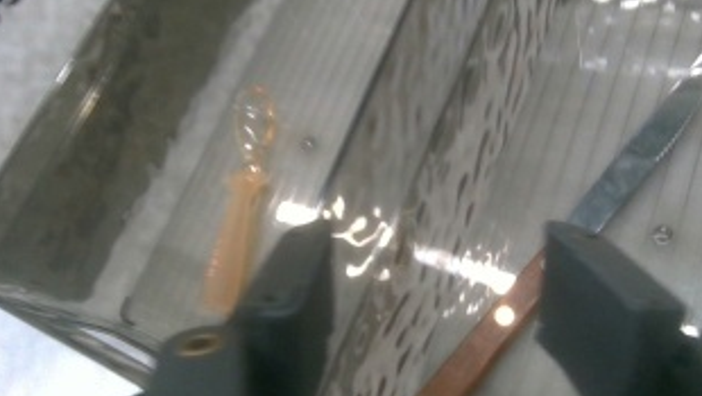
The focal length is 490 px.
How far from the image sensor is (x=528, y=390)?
18.4 centimetres

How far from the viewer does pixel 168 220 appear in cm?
30.3

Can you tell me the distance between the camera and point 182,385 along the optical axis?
6.2cm

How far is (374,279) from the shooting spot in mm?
151

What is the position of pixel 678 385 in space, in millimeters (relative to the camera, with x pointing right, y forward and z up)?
(45, 62, -26)

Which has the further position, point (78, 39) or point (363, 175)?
point (78, 39)

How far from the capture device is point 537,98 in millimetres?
236

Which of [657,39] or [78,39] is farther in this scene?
[78,39]

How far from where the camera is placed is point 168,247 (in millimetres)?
294

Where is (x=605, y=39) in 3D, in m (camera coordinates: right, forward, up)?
(0.125, 0.235, 0.078)

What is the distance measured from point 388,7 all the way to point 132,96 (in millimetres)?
153

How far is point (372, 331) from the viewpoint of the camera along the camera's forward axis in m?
0.16

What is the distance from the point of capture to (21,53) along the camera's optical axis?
1.279ft

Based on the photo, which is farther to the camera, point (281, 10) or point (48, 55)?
point (48, 55)

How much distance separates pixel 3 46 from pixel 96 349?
0.30 metres

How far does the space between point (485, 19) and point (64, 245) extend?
22.3 cm

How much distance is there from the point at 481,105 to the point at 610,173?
6.8 centimetres

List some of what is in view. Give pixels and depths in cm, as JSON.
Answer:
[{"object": "knife", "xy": [478, 351], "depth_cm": 18.6}]
